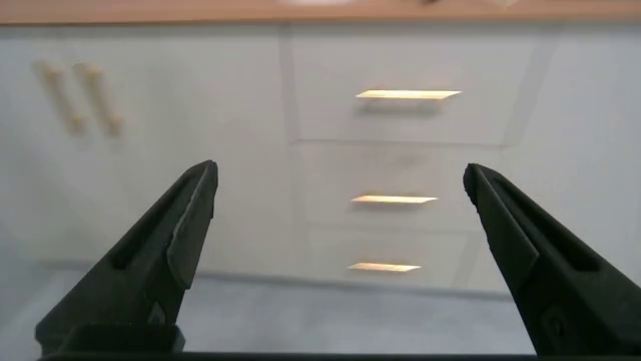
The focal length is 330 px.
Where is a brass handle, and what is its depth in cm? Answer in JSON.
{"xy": [90, 73], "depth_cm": 58.4}
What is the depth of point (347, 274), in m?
0.863
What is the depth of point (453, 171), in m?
0.645
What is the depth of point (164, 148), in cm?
67.6
